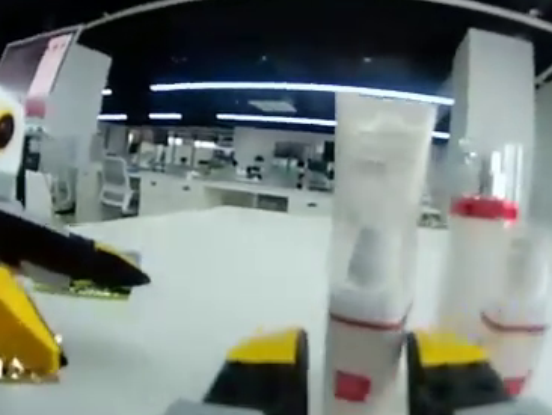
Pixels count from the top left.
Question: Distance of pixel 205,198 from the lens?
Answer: approx. 2.933 meters

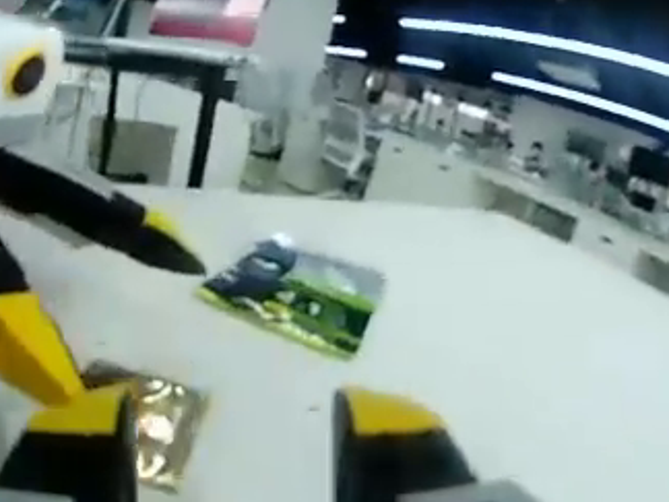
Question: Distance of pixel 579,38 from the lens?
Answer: approx. 3.957 meters

